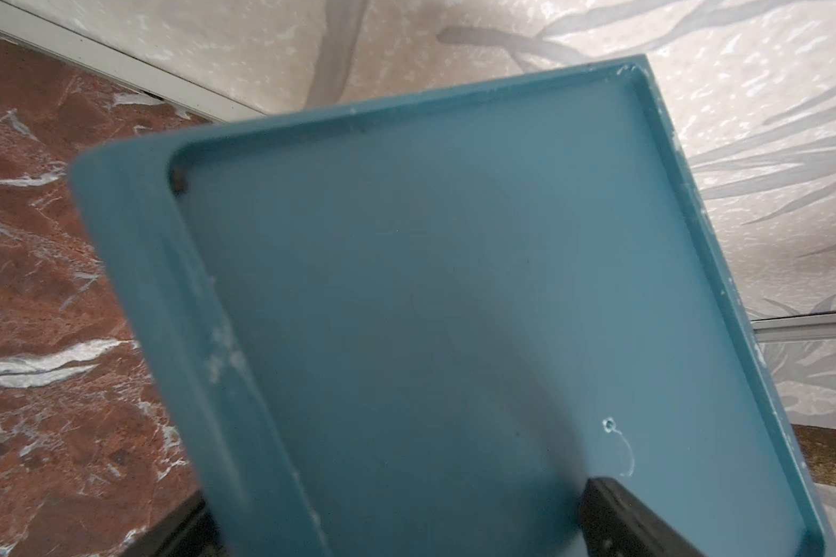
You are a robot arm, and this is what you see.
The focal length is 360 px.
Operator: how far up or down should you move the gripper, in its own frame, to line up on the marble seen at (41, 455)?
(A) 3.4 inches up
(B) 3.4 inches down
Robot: B
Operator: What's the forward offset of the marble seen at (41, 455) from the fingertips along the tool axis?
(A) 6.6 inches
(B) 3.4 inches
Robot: B
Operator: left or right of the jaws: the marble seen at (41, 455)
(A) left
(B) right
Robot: A
